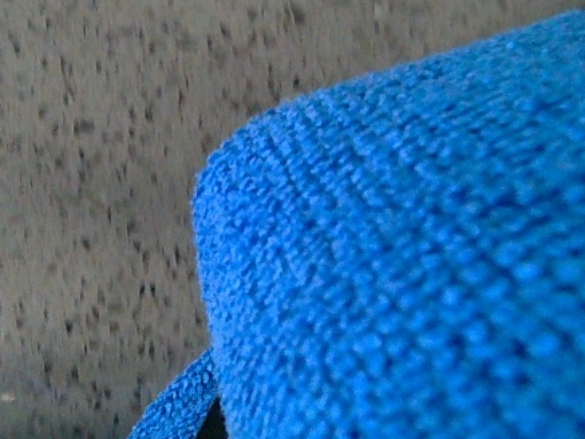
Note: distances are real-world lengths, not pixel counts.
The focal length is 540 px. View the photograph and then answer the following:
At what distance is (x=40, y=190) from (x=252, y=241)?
65mm

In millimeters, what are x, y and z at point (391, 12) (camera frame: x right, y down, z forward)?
(19, -39, 102)

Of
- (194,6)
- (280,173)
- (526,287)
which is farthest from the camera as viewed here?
(194,6)

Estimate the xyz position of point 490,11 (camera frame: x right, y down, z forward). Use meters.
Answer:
(0.037, -0.039, 0.101)

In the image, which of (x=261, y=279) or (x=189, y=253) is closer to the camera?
(x=261, y=279)

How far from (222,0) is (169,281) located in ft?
0.190

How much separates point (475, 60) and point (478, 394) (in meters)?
0.051

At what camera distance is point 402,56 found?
10.3 centimetres

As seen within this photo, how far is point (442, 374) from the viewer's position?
0.047m

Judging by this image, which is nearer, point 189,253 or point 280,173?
point 280,173

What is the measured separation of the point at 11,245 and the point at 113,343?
0.101 ft

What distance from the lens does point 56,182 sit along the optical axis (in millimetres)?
108

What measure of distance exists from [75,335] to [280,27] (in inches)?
3.04

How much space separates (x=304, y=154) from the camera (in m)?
0.071

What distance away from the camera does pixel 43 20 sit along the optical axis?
105mm

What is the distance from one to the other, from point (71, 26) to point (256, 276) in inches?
2.91

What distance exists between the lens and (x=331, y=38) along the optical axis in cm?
10.3

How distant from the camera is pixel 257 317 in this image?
6.3 cm

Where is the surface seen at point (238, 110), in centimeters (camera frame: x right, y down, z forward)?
(-1.1, -2.2, 10.5)

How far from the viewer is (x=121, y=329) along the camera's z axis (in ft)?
0.365

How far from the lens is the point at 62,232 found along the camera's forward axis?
0.359 feet

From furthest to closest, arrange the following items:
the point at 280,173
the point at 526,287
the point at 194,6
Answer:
the point at 194,6, the point at 280,173, the point at 526,287

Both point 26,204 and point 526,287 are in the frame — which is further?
point 26,204
